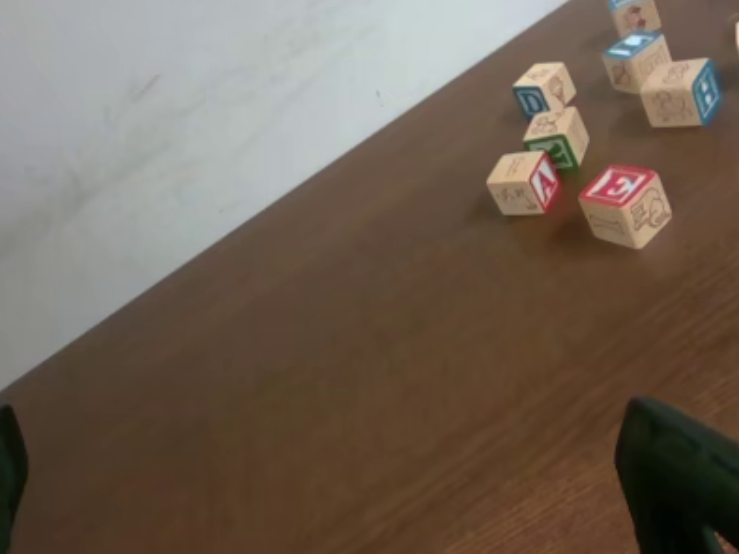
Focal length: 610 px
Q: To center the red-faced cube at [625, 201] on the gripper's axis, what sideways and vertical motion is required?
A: right 15.4 cm, down 5.6 cm
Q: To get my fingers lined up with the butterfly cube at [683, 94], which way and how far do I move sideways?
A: right 21.3 cm
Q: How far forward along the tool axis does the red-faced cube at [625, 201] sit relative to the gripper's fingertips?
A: 21.2 cm
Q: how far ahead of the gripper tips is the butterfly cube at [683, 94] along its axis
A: 28.5 cm
